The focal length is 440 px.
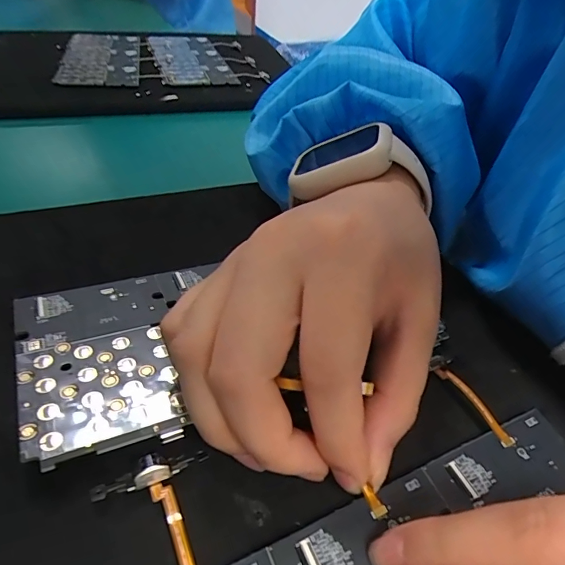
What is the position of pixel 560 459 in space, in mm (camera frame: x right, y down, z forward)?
(97, 61, 151)

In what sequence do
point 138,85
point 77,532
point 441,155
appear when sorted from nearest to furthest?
point 77,532 < point 441,155 < point 138,85

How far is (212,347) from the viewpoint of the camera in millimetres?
123

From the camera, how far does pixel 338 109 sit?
213mm

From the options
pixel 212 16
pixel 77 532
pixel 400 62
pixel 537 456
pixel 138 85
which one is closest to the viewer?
pixel 77 532

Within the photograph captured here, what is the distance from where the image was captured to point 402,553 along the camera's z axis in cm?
11.5

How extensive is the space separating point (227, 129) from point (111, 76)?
0.128m

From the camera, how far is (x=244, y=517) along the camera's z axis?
0.131 metres

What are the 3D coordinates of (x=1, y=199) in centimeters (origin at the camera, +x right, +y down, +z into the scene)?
(-27.7, -8.2, 43.0)

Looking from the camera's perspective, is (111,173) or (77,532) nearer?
(77,532)

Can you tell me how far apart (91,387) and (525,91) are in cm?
23.3

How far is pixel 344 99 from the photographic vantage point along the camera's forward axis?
8.22 inches

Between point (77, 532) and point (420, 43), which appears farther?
point (420, 43)

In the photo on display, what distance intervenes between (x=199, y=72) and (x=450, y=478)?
459 mm

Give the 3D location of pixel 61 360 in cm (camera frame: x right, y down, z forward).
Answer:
(-7.8, 2.8, 15.5)

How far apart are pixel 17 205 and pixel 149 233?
28.6 cm

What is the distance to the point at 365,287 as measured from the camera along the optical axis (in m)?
0.122

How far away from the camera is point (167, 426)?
5.52 inches

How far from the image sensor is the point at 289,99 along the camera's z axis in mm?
228

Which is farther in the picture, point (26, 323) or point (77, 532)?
point (26, 323)

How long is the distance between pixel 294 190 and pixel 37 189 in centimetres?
35.2

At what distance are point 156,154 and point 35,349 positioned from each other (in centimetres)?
35.1

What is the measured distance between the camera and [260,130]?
235mm
